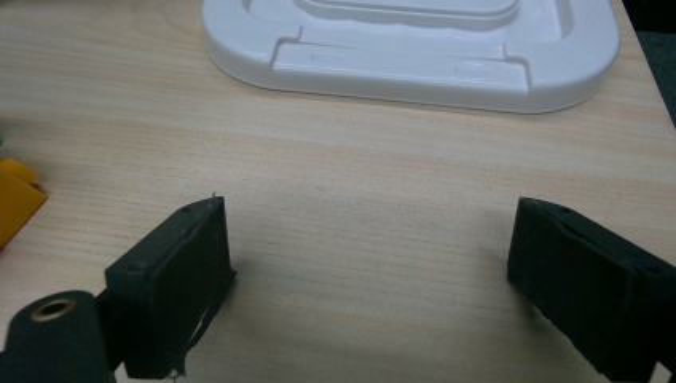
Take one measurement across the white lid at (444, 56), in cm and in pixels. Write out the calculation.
Physical size: about 15.1 cm
Opposite edges: (211, 56), (616, 56)
Size in pixels = 616 - 211 = 405 px
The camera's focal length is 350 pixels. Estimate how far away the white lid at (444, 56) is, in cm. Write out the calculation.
Distance = focal length * physical size / size in pixels = 350 * 15.1 / 405 = 13.0 cm
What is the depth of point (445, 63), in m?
0.126
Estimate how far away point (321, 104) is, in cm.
13.2
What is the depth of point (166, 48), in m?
0.148
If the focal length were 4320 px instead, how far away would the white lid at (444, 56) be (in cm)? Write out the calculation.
Distance = focal length * physical size / size in pixels = 4320 * 15.1 / 405 = 161.1 cm
